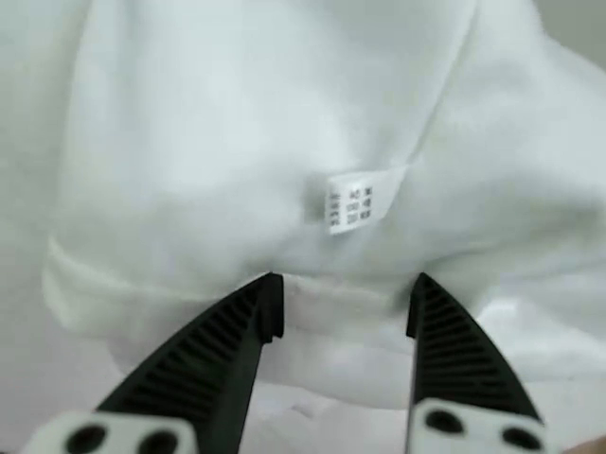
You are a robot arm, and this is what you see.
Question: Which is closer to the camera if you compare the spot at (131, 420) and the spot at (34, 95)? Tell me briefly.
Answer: The spot at (131, 420), by the look of it.

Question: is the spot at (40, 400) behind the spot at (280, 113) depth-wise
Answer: yes

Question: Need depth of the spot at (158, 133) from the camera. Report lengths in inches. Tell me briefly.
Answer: About 5.3 inches from the camera.

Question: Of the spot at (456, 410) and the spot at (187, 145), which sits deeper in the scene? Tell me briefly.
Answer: The spot at (187, 145), by depth.

